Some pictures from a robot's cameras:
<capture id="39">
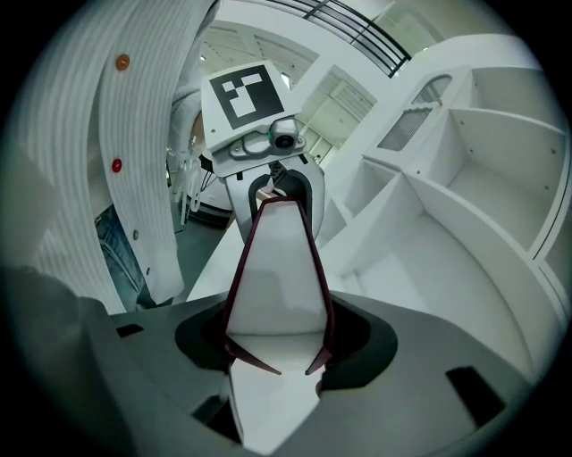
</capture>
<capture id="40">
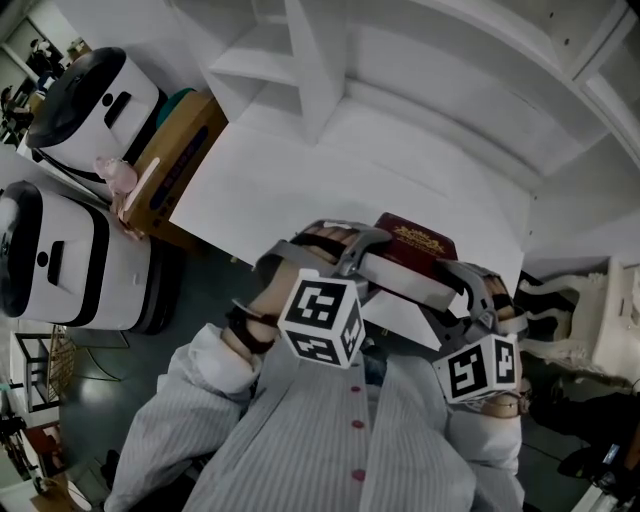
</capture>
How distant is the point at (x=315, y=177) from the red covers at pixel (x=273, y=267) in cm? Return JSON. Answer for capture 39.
{"answer_cm": 11.0}
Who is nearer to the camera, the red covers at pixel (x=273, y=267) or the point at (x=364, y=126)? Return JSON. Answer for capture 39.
{"answer": "red covers at pixel (x=273, y=267)"}
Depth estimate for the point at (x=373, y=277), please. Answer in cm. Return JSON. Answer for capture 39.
{"answer_cm": 51.1}
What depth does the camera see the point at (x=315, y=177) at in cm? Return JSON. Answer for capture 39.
{"answer_cm": 14.9}
